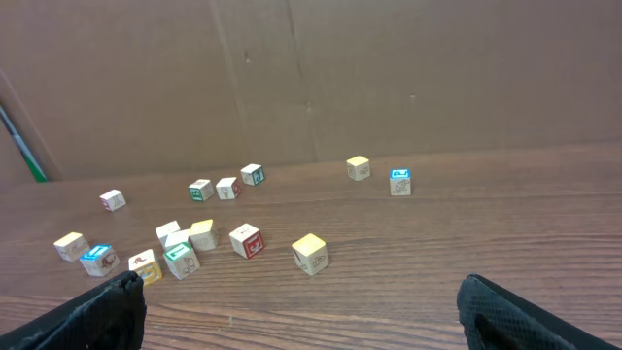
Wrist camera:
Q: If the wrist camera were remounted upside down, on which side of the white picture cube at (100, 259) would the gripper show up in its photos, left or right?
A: left
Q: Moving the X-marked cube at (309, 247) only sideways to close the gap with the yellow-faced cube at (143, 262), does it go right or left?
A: left
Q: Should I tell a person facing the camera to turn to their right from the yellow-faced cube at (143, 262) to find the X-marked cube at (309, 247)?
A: no
